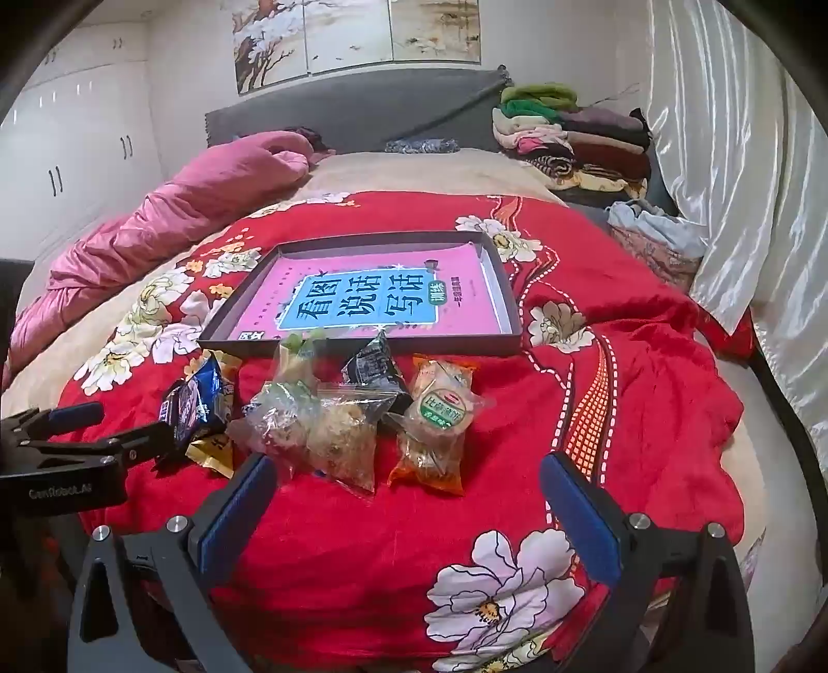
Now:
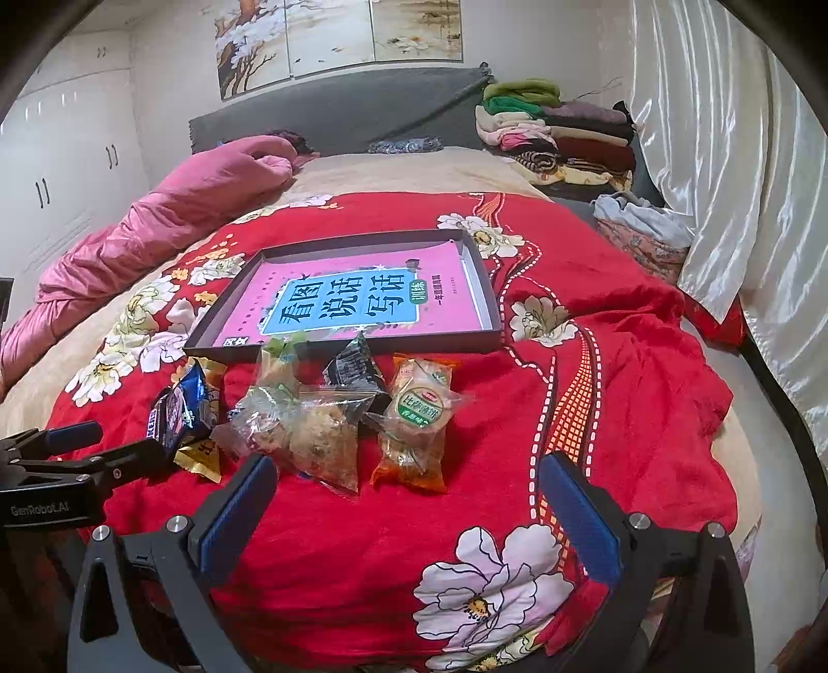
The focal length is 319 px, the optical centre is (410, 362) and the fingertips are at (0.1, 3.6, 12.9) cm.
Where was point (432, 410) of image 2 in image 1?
[455, 413]
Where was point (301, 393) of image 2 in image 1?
[319, 390]
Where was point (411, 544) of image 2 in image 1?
[426, 547]
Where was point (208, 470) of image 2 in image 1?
[221, 465]
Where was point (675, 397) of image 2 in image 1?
[687, 407]
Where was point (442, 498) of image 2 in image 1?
[459, 501]
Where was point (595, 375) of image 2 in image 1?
[612, 383]
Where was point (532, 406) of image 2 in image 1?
[550, 411]
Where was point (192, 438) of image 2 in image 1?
[206, 432]
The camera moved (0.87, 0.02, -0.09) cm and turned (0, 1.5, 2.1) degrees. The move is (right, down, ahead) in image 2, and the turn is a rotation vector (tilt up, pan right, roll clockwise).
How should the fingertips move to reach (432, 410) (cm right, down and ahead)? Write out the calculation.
Match in image 1: (455, 413)
Lens distortion: small
With the camera's turn undone = (455, 413) rotated by (0, -1.5, -2.1) degrees = (448, 411)
Shift in x = 448 - 432 = 16 px
Pixels from centre = 448 - 410 = 38 px
Depth = (focal length * move right - pixels from centre * move ahead) / shift = (319 * 0.87 - 38 * (-0.09)) / 16 = (277.53 - (-3.42)) / 16 = 280.95 / 16 = 17.6 cm
Right of the camera = (x - centre x) * depth / focal length = (432 - 410) * 17.6 / 319 = 1.2 cm
Down from the camera = (y - centre y) * depth / focal length = (410 - 362) * 17.6 / 319 = 2.6 cm
From the fingertips = (right, down, depth) - fingertips = (1.2, 2.6, 17.6) - (0.1, 3.6, 12.9) = (1.1, -1.0, 4.7) cm
Would closing now pinch that exact spot? no
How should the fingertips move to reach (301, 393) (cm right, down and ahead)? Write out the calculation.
Match in image 1: (319, 390)
Lens distortion: too large to triangulate
Depth by eye: about 21.3 cm
Right of the camera: about -7.6 cm
Down from the camera: about 2.1 cm
From the fingertips = (right, down, depth) - fingertips = (-7.6, 2.1, 21.3) - (0.1, 3.6, 12.9) = (-7.7, -1.5, 8.4) cm
Would closing now pinch that exact spot? no
